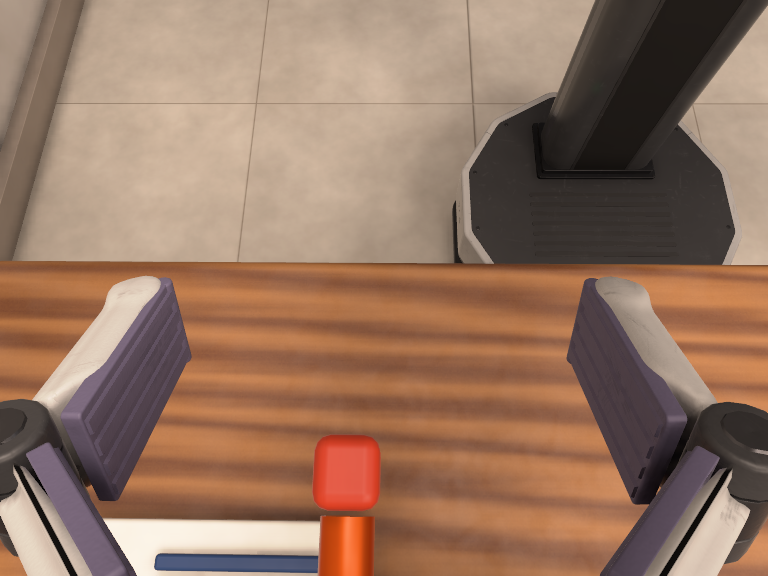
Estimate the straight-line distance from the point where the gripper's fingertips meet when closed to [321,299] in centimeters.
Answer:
39.0

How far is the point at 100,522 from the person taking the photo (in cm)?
7.9

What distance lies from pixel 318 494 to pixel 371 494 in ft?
0.06

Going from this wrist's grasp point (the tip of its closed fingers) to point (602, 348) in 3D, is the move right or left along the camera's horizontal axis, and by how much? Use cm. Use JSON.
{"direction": "right", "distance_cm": 4.9}

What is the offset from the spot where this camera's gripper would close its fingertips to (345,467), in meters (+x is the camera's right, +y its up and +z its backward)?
(-0.012, -0.055, -0.056)

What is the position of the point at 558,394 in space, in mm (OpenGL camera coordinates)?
(154, -94, -487)

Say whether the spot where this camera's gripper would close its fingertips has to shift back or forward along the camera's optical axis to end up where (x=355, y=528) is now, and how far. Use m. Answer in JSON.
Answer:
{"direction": "forward", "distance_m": 0.057}

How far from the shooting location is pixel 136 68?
158.5 cm

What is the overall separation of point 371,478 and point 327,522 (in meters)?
0.02

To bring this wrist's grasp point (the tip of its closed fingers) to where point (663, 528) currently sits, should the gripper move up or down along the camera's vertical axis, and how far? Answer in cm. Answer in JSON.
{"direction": "down", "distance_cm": 2.6}

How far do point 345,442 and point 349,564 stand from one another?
40 mm

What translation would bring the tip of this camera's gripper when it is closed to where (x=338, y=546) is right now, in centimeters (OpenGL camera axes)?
(-1.4, -8.2, -5.5)

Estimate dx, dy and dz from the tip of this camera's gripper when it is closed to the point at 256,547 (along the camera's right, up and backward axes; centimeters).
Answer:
(-9.8, -19.5, -29.3)

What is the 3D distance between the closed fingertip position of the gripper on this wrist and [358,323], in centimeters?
37.8

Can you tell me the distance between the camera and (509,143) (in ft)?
3.84

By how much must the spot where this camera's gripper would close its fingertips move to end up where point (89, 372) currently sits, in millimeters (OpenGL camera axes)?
(-53, -8, 34)

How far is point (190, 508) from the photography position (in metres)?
0.46

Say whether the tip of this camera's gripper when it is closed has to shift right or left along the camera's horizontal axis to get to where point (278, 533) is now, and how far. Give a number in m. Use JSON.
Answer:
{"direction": "left", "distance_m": 0.081}

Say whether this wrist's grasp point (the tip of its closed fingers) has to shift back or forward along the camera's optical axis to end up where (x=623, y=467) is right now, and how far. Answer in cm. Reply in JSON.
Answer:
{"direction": "back", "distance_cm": 2.8}

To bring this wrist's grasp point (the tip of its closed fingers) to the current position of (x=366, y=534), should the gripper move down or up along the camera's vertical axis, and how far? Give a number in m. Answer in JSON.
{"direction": "down", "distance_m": 0.080}
